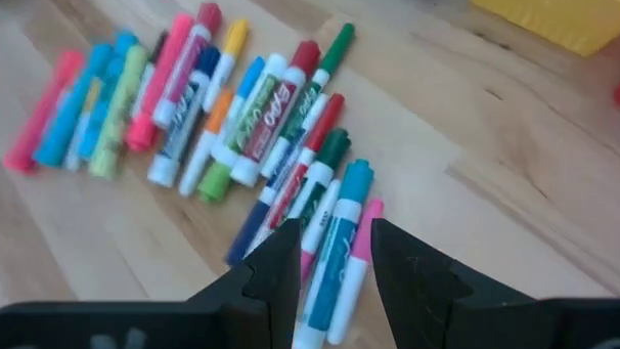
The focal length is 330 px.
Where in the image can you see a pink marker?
[363,238]

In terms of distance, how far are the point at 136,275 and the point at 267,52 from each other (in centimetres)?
20.0

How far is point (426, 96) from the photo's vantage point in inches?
9.30

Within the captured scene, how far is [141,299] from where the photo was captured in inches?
9.00

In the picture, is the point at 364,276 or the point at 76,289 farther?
the point at 76,289

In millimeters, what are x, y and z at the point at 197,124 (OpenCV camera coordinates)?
(-89, -40, 263)

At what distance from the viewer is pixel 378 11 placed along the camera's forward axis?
26.8 cm

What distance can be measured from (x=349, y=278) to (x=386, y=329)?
0.04 metres

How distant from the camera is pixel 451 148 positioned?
0.726 feet

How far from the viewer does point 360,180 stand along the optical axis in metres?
0.21

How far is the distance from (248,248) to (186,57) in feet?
0.54

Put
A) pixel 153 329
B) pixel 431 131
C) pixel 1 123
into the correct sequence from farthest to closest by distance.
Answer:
1. pixel 1 123
2. pixel 431 131
3. pixel 153 329

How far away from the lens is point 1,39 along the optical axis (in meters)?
0.35

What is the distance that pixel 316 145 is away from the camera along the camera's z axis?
0.757 feet

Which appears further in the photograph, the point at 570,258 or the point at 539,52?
the point at 539,52

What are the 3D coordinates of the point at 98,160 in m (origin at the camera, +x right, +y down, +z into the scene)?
(-0.165, -0.011, 0.254)

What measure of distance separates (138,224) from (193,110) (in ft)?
0.32

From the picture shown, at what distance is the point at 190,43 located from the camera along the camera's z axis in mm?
273
